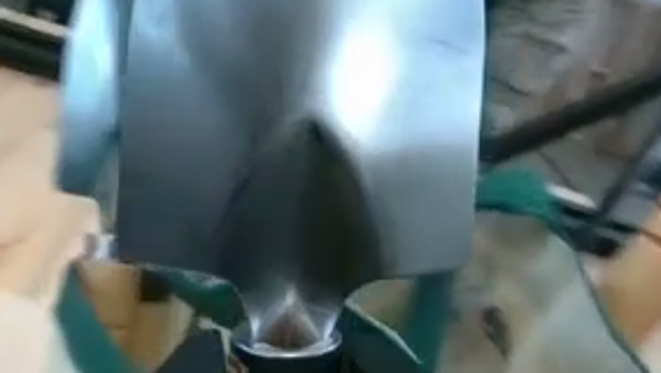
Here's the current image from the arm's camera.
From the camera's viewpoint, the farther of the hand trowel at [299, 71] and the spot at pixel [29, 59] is the spot at pixel [29, 59].
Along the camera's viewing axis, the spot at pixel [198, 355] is 0.092 m out.
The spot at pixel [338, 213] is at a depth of 0.098 m.
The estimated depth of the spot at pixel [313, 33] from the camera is 0.096 m.
